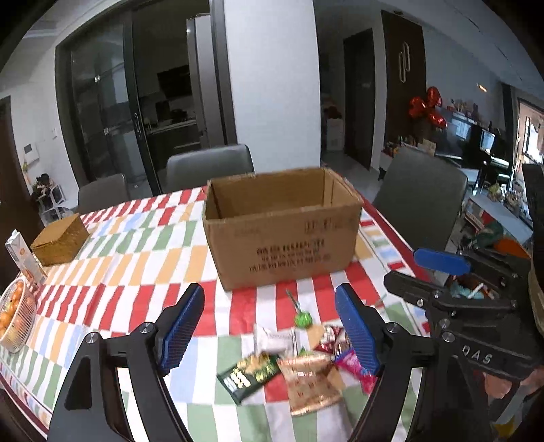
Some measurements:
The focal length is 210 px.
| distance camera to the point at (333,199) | 387 millimetres. |
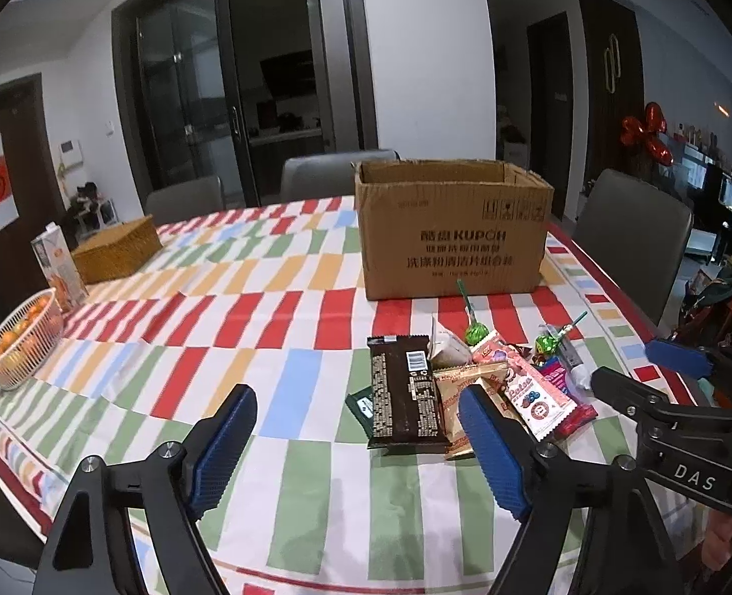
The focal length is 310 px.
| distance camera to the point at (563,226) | 2337 millimetres. |
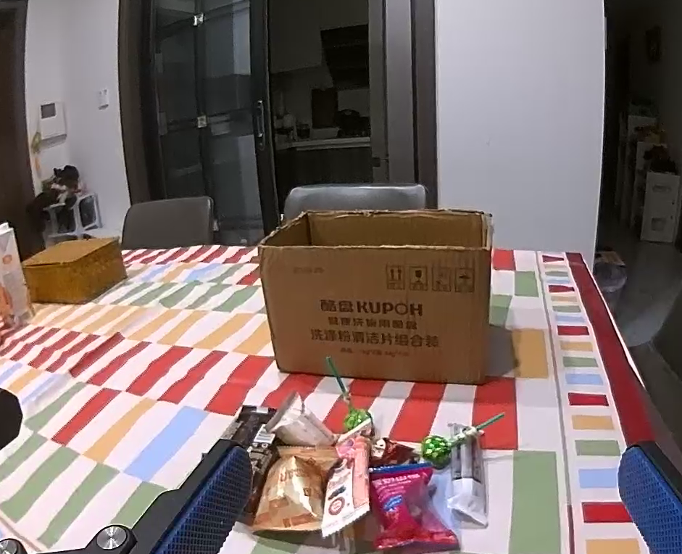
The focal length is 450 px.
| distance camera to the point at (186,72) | 1898 millimetres. |
